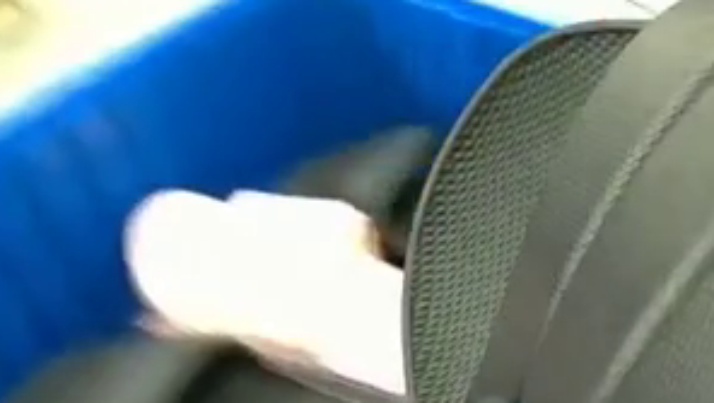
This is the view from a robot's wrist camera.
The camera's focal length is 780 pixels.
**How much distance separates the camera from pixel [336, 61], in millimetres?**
Estimated at 536 mm.

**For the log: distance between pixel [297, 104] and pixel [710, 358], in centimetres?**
Estimated: 47.2 cm.

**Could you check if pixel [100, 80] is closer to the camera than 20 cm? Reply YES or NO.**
NO

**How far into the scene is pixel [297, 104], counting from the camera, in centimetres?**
That's 52.7 cm.

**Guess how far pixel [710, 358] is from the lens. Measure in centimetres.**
About 6.6 cm from the camera.

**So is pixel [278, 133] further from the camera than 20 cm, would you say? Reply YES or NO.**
YES

